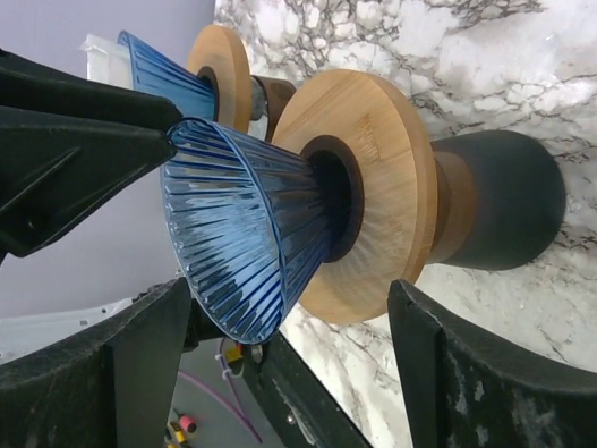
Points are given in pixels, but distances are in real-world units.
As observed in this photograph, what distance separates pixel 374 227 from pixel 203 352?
2.207 feet

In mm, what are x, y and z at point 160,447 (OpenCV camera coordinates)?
(-37, 60, 118)

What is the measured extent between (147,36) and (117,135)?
2.048 feet

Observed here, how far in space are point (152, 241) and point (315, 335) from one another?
49.5cm

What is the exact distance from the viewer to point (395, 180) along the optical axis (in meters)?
0.173

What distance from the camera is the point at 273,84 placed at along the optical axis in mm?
350

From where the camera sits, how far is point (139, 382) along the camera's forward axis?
0.104m

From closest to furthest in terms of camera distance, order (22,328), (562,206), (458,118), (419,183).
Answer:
(419,183) → (562,206) → (458,118) → (22,328)

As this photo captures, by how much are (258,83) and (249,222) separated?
0.164 m

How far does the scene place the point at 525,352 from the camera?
0.085 meters

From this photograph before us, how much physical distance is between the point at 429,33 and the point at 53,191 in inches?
11.15

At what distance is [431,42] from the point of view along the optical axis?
33.6 cm

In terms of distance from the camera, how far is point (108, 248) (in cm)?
82.9

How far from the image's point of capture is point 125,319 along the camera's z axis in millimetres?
107

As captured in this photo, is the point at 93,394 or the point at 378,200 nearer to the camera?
the point at 93,394

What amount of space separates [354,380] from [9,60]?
0.374 metres

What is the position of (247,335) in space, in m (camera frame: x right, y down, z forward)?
(-0.020, 0.044, 0.176)

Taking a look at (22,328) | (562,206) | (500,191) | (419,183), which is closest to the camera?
(419,183)

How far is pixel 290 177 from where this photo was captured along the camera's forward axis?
0.173 metres

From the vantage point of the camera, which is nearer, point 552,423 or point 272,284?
point 552,423

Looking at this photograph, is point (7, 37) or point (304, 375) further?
point (7, 37)

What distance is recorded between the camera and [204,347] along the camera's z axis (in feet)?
2.557

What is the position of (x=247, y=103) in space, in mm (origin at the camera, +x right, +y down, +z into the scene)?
(-34, -81, 300)
